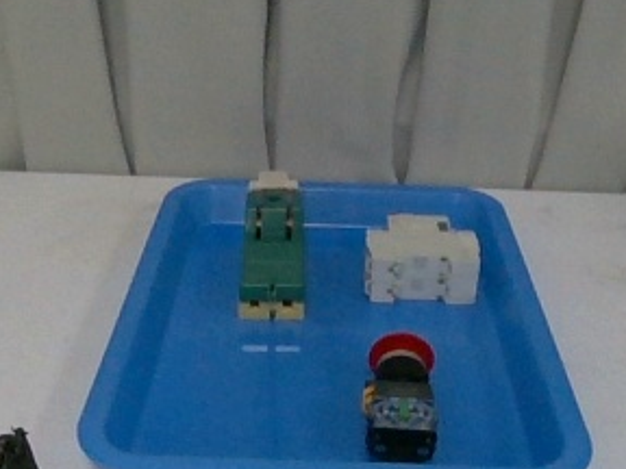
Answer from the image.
**Question:** Seen from the wrist camera, is moving the tray @ 146,422 toward the button a move to the right or to the left?
**Answer:** right

**Question:** Which way across the photo must the green block @ 277,259 be dragged so that it reaches the tray @ 146,422? Answer right or left.
**Answer:** left

**Question:** Is the width of the green block @ 277,259 small enough for fingers that open to 0.03 meters?
**Answer:** no

**Question:** On the screen, which way vertically is the green block @ 277,259 from the tray @ 146,422? Up or down?
**Answer:** up

